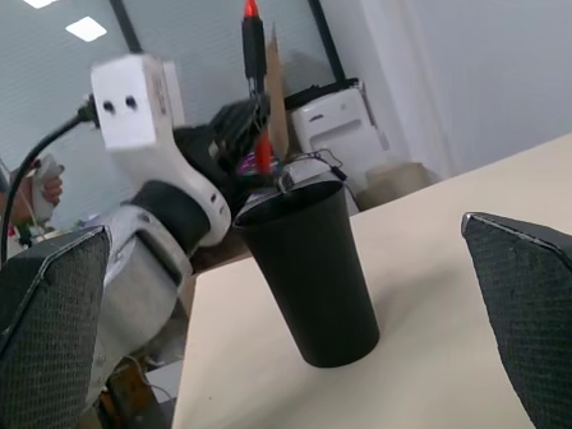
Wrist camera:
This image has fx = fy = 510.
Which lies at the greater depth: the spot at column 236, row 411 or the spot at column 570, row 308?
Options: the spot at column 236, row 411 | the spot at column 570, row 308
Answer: the spot at column 236, row 411
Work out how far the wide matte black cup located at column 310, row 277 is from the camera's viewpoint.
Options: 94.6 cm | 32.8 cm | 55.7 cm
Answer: 32.8 cm
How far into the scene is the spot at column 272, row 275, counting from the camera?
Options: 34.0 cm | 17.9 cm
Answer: 34.0 cm
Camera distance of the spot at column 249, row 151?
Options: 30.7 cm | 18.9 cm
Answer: 30.7 cm
